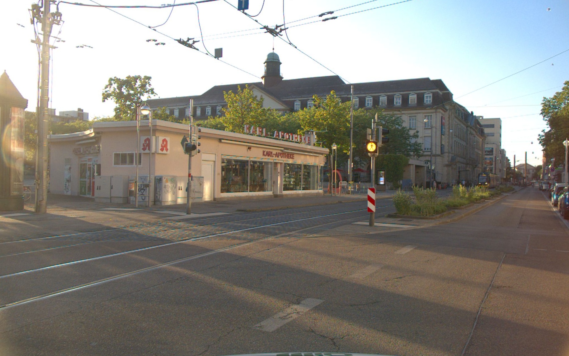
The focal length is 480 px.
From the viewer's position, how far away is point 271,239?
10872 millimetres

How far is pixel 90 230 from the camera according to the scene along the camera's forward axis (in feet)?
39.6

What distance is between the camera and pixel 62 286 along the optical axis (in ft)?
20.2

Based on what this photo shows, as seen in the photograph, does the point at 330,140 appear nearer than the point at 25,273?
No

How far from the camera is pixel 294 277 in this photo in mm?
6970

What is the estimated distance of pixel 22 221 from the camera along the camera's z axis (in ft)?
46.1

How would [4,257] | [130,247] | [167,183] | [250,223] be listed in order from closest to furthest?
[4,257]
[130,247]
[250,223]
[167,183]

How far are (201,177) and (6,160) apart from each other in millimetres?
9847

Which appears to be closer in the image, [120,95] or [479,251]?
[479,251]

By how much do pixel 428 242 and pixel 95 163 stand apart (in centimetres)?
2429

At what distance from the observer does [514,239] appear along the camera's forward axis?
12.2 metres

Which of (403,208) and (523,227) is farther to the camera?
(403,208)

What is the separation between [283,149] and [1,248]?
27611 millimetres

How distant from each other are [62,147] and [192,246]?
28.0 meters

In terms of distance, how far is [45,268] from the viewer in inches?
283

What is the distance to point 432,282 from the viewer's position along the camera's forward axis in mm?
6909

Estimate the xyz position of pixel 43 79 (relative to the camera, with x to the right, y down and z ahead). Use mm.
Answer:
(-9238, -3438, 17988)

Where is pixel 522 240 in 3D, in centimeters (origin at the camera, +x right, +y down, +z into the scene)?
(601, 160, 1235)

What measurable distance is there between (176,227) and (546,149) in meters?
73.9

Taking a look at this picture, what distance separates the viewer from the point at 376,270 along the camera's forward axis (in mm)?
7698

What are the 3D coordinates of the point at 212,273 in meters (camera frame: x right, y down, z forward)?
(-1.12, 1.38, 7.04)

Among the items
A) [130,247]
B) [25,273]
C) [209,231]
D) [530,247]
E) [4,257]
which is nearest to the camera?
[25,273]

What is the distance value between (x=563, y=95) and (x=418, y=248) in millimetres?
74497
